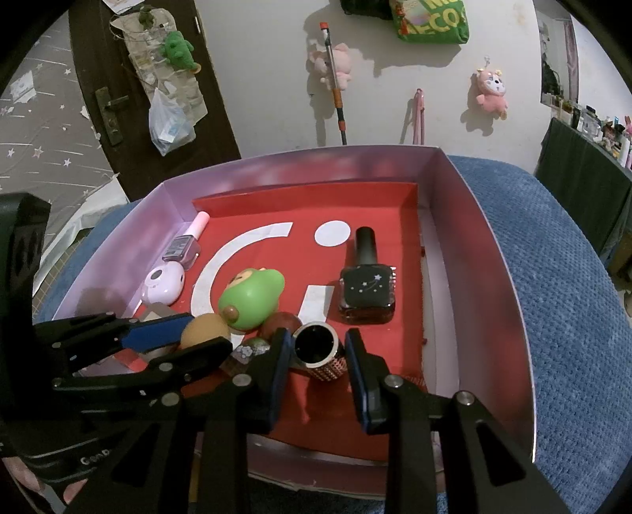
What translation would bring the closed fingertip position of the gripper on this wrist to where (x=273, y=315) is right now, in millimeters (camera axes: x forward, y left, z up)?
(12, 27, 12)

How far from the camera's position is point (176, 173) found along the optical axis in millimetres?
890

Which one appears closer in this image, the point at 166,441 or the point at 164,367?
the point at 166,441

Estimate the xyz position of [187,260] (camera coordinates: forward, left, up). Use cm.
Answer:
(21.7, 12.9, 1.4)

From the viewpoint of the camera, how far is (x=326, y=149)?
191 millimetres

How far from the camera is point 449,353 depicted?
0.406 ft

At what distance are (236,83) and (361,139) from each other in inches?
30.18

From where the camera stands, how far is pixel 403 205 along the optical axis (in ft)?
0.678

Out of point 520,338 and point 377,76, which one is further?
point 377,76

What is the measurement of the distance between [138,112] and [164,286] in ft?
3.173

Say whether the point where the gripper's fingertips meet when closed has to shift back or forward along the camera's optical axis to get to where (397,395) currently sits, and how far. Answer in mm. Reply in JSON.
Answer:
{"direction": "back", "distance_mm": 61}

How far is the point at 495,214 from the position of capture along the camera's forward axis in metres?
0.200

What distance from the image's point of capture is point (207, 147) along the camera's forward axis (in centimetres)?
105.1

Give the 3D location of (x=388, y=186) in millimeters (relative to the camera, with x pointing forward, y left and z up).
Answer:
(199, -64, 79)

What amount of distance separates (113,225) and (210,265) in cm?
39.2

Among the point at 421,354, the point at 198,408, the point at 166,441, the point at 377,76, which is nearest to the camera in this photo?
the point at 166,441

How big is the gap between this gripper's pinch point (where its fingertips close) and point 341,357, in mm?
18

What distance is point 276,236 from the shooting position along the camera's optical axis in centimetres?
22.6

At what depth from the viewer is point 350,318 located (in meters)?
0.145

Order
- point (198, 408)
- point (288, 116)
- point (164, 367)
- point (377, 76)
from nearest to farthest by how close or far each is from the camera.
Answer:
point (198, 408) < point (164, 367) < point (377, 76) < point (288, 116)

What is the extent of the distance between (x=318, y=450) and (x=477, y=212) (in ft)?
0.499

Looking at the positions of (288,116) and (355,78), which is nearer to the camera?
(355,78)

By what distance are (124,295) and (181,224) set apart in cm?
12.6

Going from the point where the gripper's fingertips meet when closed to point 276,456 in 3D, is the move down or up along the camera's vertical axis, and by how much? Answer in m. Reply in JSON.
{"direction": "down", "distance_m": 0.062}

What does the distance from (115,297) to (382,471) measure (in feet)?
0.902

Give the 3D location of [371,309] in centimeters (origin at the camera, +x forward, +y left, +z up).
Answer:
(13.6, -3.2, -2.0)

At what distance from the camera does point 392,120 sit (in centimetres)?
98.0
